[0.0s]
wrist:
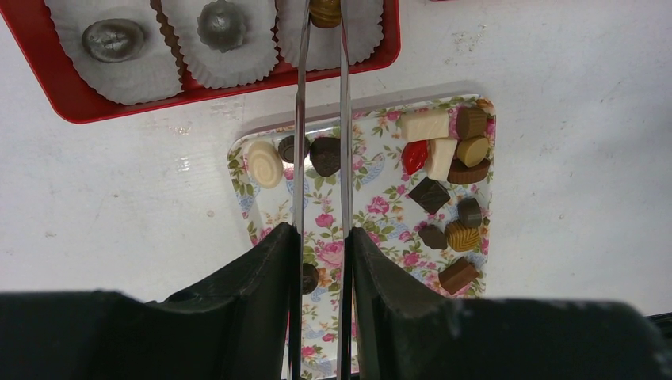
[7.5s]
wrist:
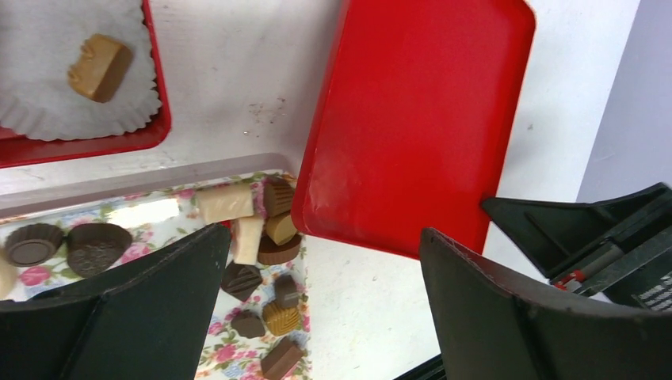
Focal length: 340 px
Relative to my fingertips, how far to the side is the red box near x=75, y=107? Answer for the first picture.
left 148 millimeters
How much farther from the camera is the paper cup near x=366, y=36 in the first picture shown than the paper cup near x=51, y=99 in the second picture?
61 millimeters
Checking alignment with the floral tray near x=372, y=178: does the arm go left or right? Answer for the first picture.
right
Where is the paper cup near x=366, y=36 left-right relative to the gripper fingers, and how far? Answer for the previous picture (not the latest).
right 25 millimeters
